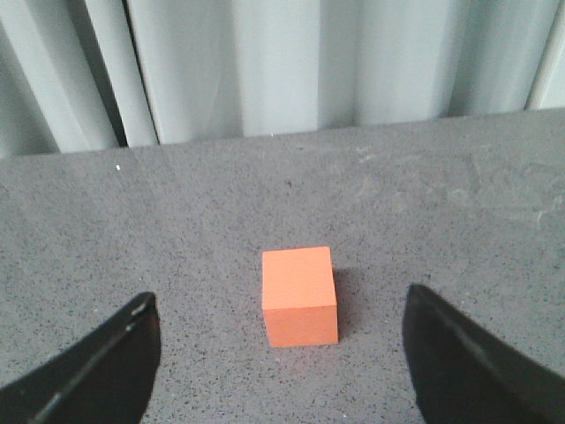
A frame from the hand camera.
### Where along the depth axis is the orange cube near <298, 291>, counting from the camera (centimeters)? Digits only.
34.9

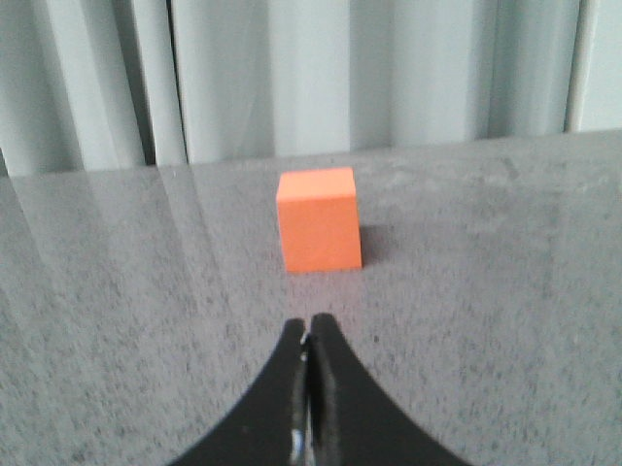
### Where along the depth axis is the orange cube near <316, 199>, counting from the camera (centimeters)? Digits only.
34.6

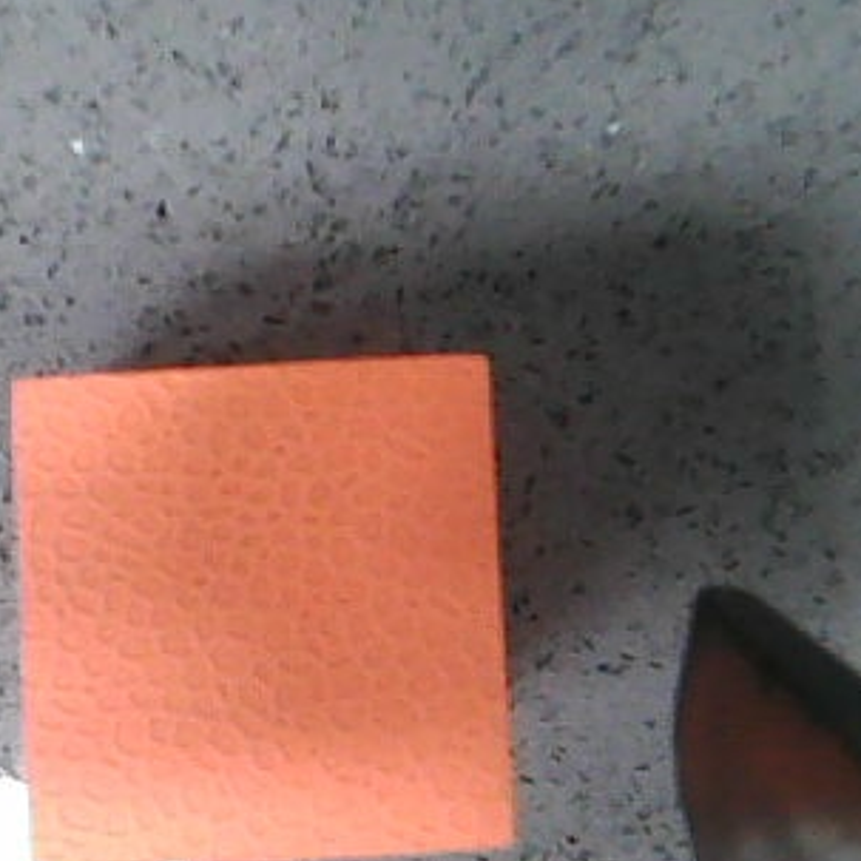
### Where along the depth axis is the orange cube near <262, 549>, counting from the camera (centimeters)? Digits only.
17.2

